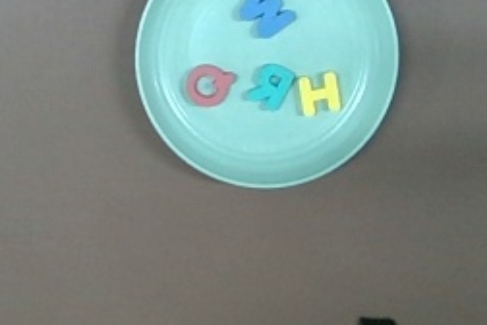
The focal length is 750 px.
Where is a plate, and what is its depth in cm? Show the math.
Location: (265, 43)
Opposite edges: (136, 57), (397, 57)
Size in the image = 397 - 136 = 261 px
Actual size ≈ 19.8 cm
Depth = focal length * actual size / size in the image = 750 * 19.8 / 261 = 56.9 cm
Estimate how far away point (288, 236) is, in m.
0.610
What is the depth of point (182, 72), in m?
0.589
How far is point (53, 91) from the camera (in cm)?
59.7
